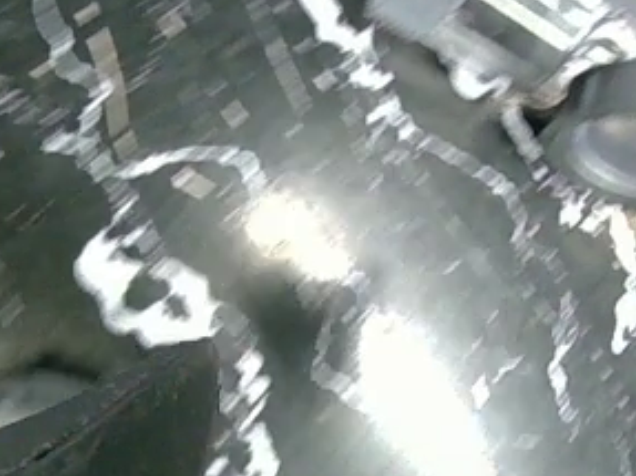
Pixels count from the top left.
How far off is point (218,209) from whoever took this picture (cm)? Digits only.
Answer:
27.2
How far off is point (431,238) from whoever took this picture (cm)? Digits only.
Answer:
28.2
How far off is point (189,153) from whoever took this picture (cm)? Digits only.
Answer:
27.0
